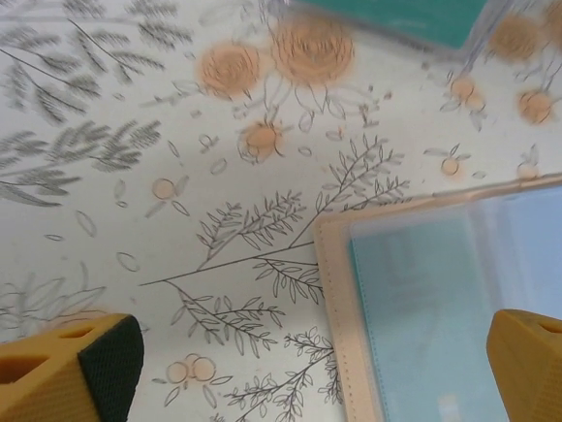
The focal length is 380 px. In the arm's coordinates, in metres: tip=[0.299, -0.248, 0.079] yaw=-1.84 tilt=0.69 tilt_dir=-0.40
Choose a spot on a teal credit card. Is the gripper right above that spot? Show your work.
Teal credit card: at (433, 4)
Spot straight below the gripper: (297, 311)
Error right in the picture ≈ 0.062 m
Error up in the picture ≈ 0.134 m
Picture right, in the arm's axes = (cos(yaw), sin(yaw)) = (cos(-1.84), sin(-1.84)) = (-0.266, -0.964)
Picture up, in the arm's axes = (-sin(yaw), cos(yaw)) = (0.964, -0.266)
Move = error right × picture right + error up × picture up = 0.062 × (-0.266, -0.964) + 0.134 × (0.964, -0.266) = (0.113, -0.095) m
New position = tip + move = (0.299, -0.248) + (0.113, -0.095) = (0.412, -0.343) m
Length of the move = √(0.113² + (-0.095)²) = 0.148 m
Lined up (within 0.02 m)? 0.148 ≥ 0.02, so no
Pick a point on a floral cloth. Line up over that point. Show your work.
Floral cloth: at (186, 120)
Spot straight below the gripper: (297, 311)
Error right in the picture ≈ -0.051 m
Error up in the picture ≈ 0.086 m
Picture right, in the arm's axes = (cos(yaw), sin(yaw)) = (cos(-1.84), sin(-1.84)) = (-0.266, -0.964)
Picture up, in the arm's axes = (-sin(yaw), cos(yaw)) = (0.964, -0.266)
Move = error right × picture right + error up × picture up = -0.051 × (-0.266, -0.964) + 0.086 × (0.964, -0.266) = (0.096, 0.026) m
New position = tip + move = (0.299, -0.248) + (0.096, 0.026) = (0.395, -0.222) m
Length of the move = √(0.096² + 0.026²) = 0.099 m
Lined up before the move (within 0.02 m)? 0.099 ≥ 0.02, so no
